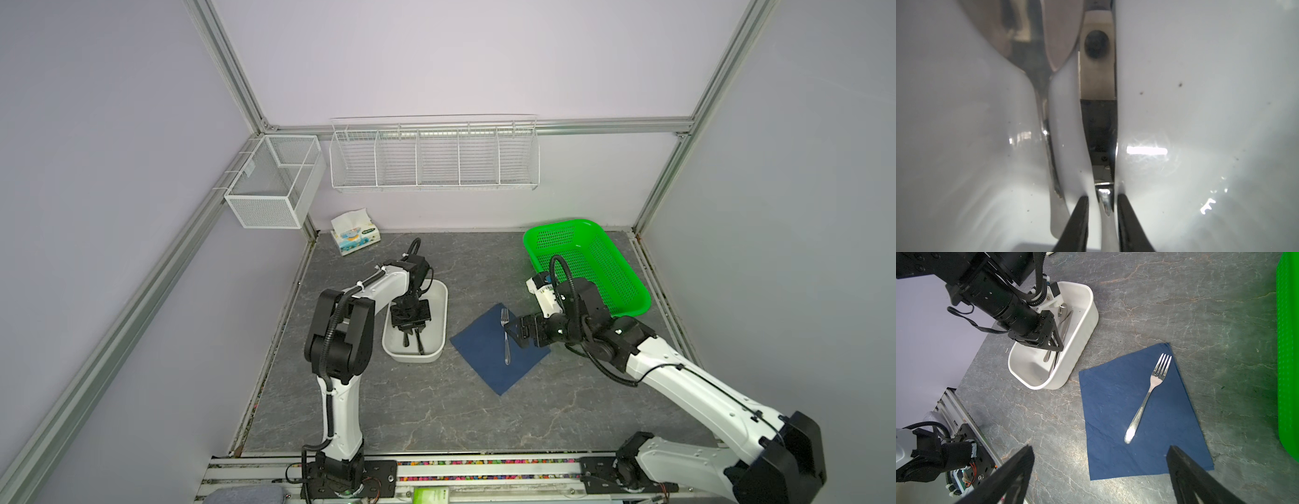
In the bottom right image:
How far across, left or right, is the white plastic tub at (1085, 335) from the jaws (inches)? left: 1.1
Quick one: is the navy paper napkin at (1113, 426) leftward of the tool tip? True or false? False
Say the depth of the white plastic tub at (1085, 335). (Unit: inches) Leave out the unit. 12.8
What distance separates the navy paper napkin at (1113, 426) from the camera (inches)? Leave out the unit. 10.6
